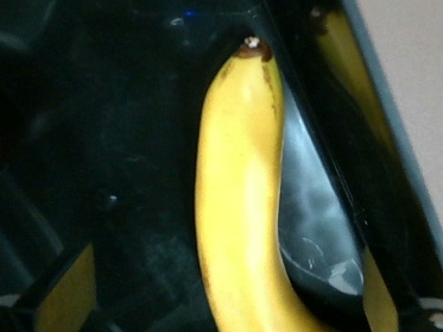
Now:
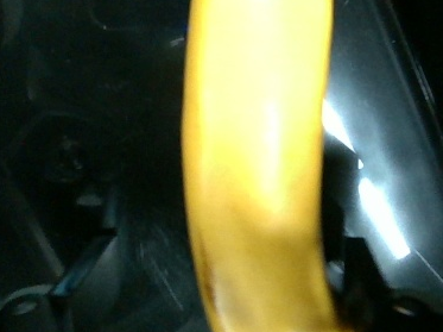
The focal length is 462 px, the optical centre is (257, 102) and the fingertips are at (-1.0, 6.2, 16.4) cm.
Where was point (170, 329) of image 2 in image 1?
[162, 311]
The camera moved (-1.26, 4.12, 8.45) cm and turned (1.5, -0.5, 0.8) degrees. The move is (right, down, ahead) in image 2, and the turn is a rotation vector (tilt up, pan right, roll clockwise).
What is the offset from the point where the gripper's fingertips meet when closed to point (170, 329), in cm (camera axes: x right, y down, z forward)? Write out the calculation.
Match in image 1: (162, 311)
Lens distortion: small
Corrected for the turn = (162, 311) rotated by (-1.5, 0.5, -0.8) degrees = (168, 327)
Shift in x = 168 - 170 = -2 px, too small to triangulate
Depth by eye ≈ 15.4 cm
Right of the camera = (x - centre x) * depth / focal length = (170 - 257) * 15.4 / 462 = -2.9 cm
Down from the camera = (y - centre y) * depth / focal length = (329 - 102) * 15.4 / 462 = 7.6 cm
From the fingertips = (right, down, depth) - fingertips = (-2.9, 7.6, 15.4) - (-1.0, 6.2, 16.4) = (-1.9, 1.4, -1.0) cm
Between the fingers? maybe
